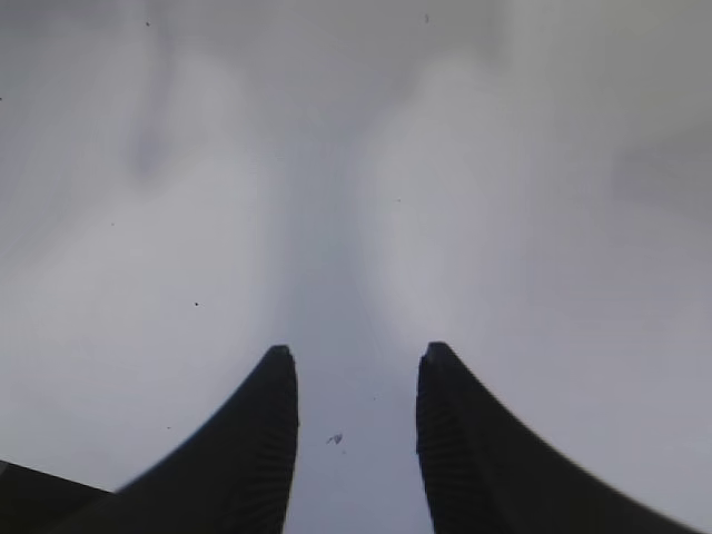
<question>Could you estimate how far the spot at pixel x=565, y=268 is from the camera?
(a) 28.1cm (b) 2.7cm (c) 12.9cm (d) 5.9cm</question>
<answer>(a)</answer>
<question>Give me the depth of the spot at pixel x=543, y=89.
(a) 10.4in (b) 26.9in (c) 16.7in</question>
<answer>(a)</answer>
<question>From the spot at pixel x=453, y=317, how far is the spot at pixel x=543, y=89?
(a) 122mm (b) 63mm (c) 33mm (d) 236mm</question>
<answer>(a)</answer>
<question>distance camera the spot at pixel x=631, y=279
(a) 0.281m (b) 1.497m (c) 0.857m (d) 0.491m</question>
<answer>(a)</answer>
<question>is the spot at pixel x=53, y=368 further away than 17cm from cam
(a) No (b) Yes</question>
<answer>(b)</answer>
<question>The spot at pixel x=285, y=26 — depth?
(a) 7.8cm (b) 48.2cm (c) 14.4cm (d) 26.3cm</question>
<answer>(d)</answer>
